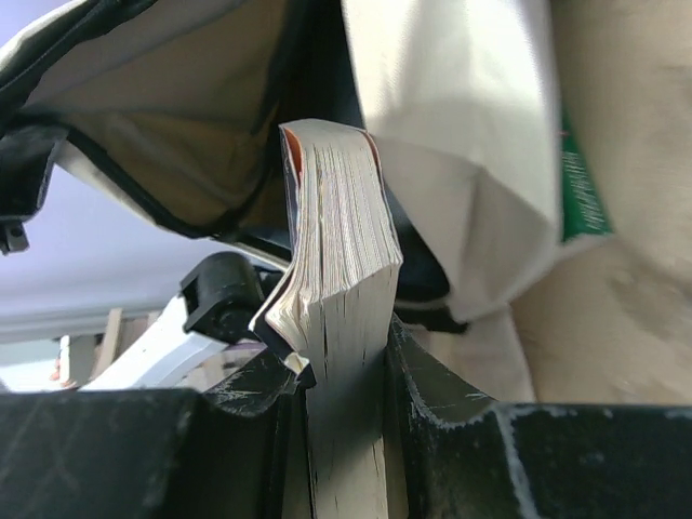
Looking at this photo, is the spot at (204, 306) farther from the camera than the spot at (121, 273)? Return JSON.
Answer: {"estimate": false}
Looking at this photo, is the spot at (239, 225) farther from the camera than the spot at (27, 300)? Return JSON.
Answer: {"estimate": false}
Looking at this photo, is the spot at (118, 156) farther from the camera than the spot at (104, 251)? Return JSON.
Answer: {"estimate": false}
